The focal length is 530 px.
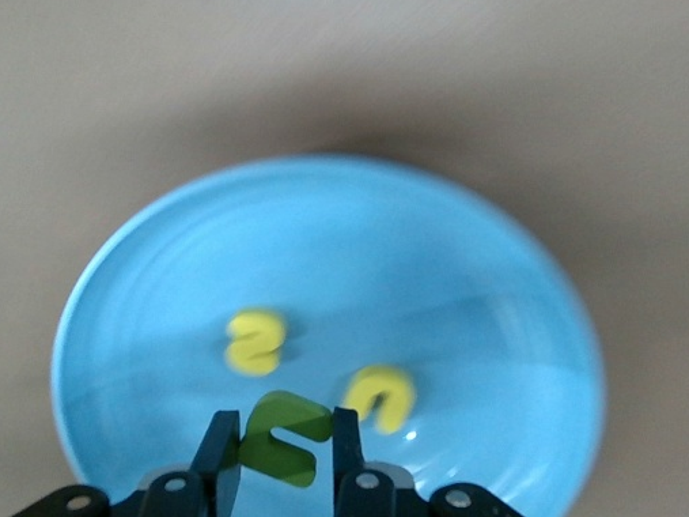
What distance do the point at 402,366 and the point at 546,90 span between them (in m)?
0.11

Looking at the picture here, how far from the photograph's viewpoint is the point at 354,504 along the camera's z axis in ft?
0.36

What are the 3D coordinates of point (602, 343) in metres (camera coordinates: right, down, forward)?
(0.098, 0.032, 0.206)

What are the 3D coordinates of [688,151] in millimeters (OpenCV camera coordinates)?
(115, -36, 179)

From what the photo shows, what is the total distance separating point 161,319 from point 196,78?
88 millimetres

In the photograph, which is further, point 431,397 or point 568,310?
point 431,397

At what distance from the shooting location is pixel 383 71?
0.17 metres

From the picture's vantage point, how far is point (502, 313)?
190mm

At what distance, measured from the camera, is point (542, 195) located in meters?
0.18

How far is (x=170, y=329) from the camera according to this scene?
19.8 centimetres

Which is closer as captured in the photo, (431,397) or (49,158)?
(49,158)

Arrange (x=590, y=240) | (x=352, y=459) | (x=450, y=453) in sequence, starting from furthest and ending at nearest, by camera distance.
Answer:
(x=450, y=453), (x=590, y=240), (x=352, y=459)

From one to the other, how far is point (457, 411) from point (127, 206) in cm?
14.8

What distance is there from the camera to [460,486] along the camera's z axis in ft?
0.38

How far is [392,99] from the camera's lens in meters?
0.17

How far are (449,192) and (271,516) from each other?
0.16 m

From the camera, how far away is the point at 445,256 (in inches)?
7.24

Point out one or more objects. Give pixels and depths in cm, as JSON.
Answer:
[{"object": "blue plate", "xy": [163, 249], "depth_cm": 18.1}]
